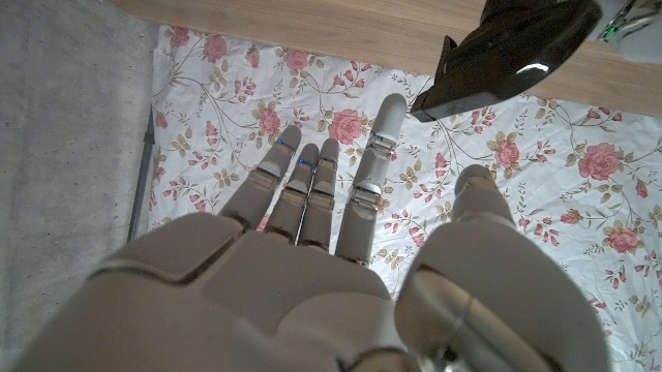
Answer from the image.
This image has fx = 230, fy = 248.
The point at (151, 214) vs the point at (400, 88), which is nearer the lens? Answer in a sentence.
Weighing the point at (151, 214) against the point at (400, 88) for camera distance, the nearer is the point at (400, 88).
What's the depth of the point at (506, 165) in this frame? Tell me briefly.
The point at (506, 165) is at a depth of 54.5 cm.
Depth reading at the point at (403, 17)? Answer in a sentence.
The photo places the point at (403, 17) at a depth of 36.8 cm.
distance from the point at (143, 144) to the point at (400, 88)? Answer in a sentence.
The distance from the point at (143, 144) to the point at (400, 88) is 69.4 cm.
